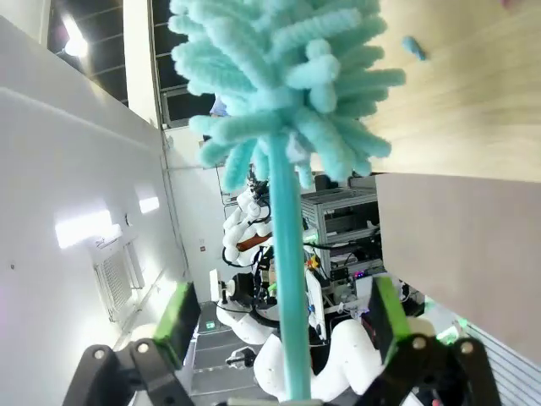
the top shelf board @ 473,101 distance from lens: 0.14m.
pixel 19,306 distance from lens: 1.33m.
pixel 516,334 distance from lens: 0.43m.
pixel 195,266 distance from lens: 6.22m.
